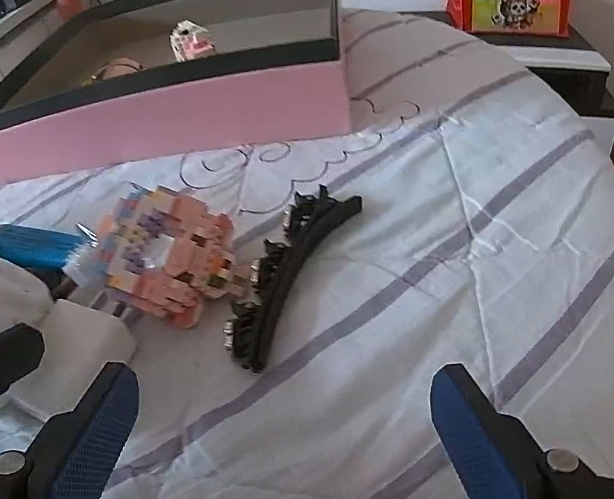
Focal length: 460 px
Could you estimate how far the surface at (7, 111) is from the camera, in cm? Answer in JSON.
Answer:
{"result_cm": 24.7}
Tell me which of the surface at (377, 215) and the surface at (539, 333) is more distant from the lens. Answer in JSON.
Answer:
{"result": "surface at (377, 215)"}
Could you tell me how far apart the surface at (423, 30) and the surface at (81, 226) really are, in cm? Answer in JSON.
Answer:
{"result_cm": 30.0}
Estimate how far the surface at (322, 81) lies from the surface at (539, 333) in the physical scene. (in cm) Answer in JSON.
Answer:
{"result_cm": 16.3}
